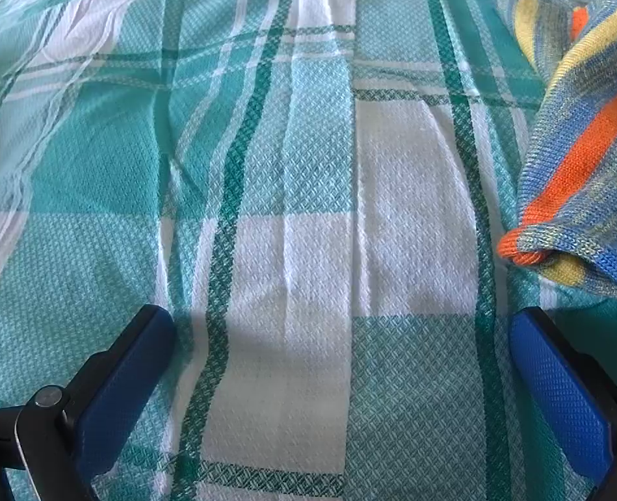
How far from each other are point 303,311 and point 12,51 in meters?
0.28

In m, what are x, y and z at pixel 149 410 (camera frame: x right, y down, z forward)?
(-0.039, 0.040, 0.088)

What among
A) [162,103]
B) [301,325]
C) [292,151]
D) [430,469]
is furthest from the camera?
[162,103]

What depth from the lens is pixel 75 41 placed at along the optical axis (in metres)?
0.18

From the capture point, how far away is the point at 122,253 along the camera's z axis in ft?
0.37

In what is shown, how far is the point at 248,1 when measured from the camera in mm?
170

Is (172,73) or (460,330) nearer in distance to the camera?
(460,330)

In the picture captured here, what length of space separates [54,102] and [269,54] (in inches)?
4.32

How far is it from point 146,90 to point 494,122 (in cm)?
13.8

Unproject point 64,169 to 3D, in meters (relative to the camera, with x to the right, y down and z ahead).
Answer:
(-0.097, -0.028, 0.134)

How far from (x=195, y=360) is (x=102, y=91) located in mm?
131

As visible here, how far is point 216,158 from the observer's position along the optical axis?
0.12m

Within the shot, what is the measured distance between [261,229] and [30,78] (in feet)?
0.60

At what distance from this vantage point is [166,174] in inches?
4.89

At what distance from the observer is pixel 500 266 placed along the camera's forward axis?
0.311 feet

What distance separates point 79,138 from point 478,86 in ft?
0.52

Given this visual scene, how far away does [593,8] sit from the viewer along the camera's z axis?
104 millimetres

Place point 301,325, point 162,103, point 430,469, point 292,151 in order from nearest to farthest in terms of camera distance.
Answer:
point 430,469 → point 301,325 → point 292,151 → point 162,103

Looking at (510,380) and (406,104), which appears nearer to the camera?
(510,380)

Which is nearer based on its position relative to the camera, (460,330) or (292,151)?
(460,330)

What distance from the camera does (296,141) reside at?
0.406 ft

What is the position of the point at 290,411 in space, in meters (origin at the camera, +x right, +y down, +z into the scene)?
(-0.004, 0.036, 0.085)

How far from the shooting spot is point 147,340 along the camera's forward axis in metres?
0.09
